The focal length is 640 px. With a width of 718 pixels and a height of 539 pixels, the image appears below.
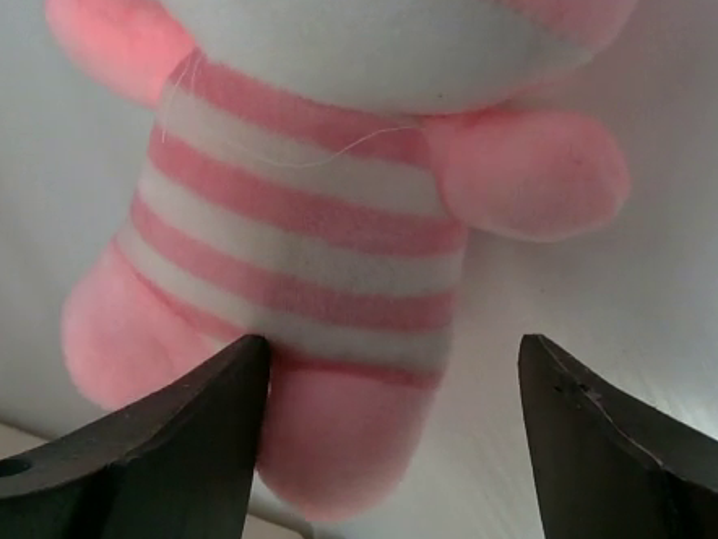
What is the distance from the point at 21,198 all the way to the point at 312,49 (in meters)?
0.23

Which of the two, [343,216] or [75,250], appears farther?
[75,250]

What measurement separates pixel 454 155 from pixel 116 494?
95mm

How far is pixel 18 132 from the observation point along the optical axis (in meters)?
0.30

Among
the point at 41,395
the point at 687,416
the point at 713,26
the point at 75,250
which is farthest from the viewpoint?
the point at 41,395

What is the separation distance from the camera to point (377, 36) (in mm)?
124

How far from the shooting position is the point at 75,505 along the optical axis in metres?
0.07

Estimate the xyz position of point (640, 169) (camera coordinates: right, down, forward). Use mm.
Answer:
(68, -24, 149)

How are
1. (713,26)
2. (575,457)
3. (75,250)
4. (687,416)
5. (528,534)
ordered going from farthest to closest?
(75,250)
(528,534)
(687,416)
(713,26)
(575,457)

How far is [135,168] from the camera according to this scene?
255mm

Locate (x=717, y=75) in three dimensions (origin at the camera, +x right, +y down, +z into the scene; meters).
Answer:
(0.080, -0.043, 0.135)

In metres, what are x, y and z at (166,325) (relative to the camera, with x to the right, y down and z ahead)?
(-0.044, 0.013, 0.151)

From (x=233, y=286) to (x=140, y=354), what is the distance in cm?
2.9

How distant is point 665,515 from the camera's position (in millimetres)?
67

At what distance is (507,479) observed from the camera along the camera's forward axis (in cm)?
18.8

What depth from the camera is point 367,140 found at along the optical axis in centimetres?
13.8

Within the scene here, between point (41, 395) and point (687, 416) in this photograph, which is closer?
point (687, 416)

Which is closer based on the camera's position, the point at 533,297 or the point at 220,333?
the point at 220,333

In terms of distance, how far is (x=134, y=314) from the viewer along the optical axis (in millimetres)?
153

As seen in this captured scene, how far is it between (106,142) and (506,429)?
7.50 inches

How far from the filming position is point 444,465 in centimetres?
20.1

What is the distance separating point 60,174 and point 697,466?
10.96 inches

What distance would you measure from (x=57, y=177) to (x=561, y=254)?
0.733ft
